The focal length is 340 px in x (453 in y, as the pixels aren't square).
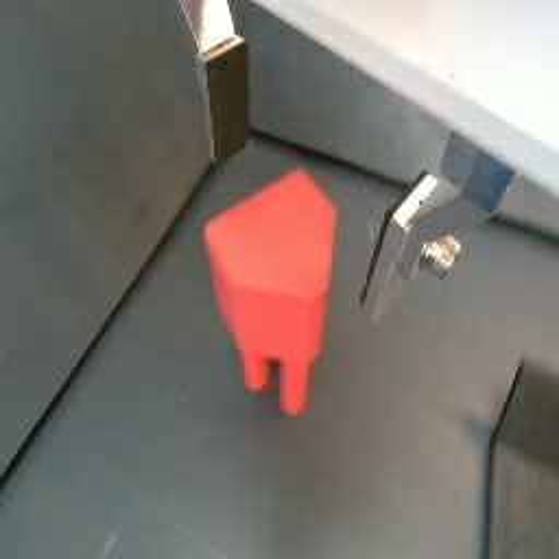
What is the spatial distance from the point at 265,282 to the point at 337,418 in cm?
10.8

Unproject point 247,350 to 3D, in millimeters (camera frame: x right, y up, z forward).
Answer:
(-12, -25, 165)

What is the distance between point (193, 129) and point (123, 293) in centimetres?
12.6

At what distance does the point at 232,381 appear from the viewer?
0.22 meters

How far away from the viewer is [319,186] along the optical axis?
1.006 feet

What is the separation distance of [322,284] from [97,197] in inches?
7.24

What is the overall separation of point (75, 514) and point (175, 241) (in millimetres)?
155

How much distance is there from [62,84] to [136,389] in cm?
16.2

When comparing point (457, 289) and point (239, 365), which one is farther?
point (457, 289)

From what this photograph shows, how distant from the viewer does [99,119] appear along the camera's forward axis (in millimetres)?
244

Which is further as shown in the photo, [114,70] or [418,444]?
[114,70]

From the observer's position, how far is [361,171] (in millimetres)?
311

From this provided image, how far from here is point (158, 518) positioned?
186 millimetres

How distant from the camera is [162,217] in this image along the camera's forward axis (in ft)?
0.90

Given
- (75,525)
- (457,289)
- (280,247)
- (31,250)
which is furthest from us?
(457,289)

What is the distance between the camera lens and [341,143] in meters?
0.31

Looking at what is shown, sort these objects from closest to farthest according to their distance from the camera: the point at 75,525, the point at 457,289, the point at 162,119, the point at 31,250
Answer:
1. the point at 75,525
2. the point at 31,250
3. the point at 457,289
4. the point at 162,119

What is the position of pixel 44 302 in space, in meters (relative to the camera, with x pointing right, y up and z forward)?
(-0.142, -0.010, 0.211)

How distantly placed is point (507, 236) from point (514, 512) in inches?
6.58

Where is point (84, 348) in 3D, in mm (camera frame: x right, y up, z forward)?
(-125, -33, 224)

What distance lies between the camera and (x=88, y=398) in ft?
0.72

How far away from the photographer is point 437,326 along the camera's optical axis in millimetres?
239

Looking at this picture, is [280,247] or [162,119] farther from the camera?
[162,119]
